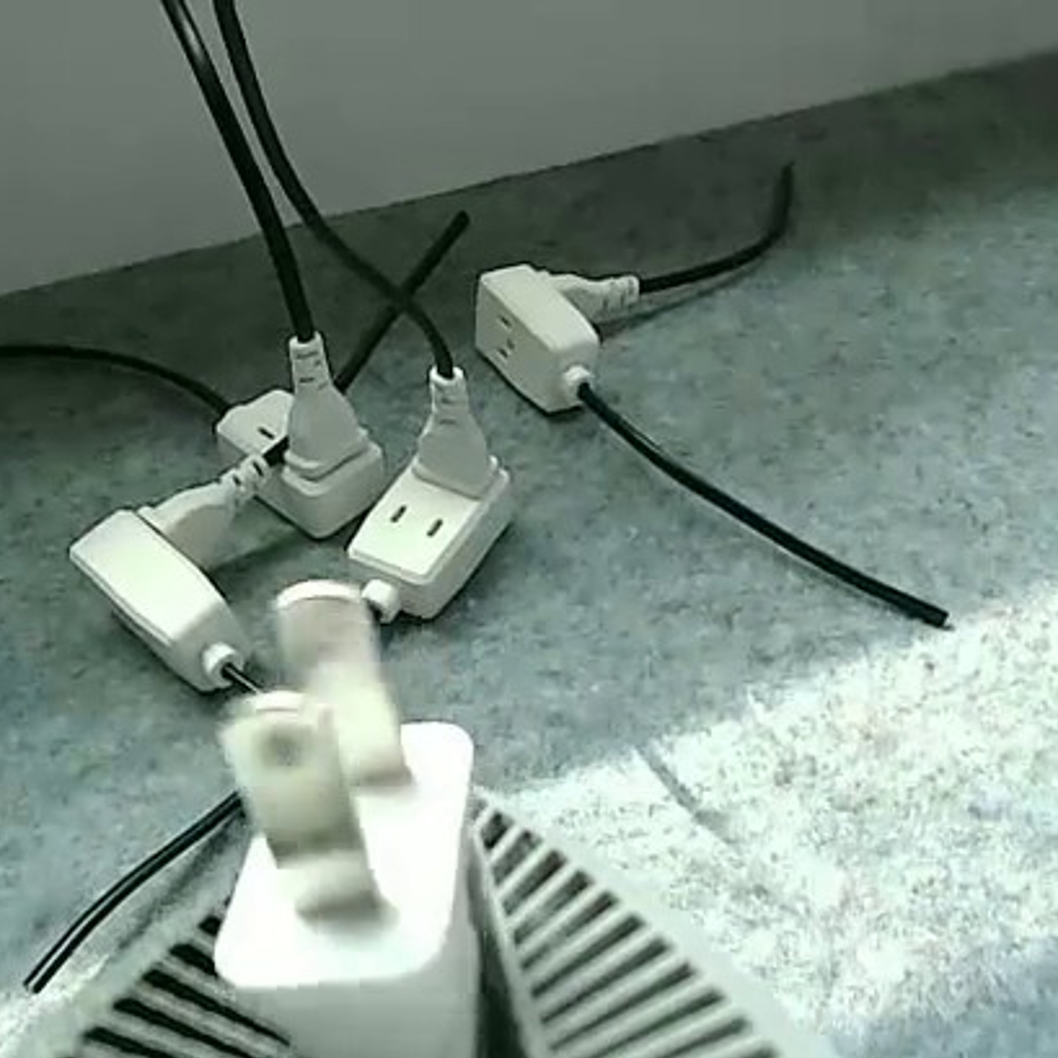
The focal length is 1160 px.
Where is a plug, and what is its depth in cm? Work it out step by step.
Pixel: (422, 541)
Endpoints: (388, 619), (479, 428)
Span in the image = sqrt((479 - 388)**2 + (619 - 428)**2) = 212 px
Physical span ~ 5.8 cm
Distance = focal length * physical span / span in the image = 1160 * 5.8 / 212 = 31.7 cm
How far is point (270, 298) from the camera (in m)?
0.425
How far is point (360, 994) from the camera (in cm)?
8.4
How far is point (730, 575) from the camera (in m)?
0.333
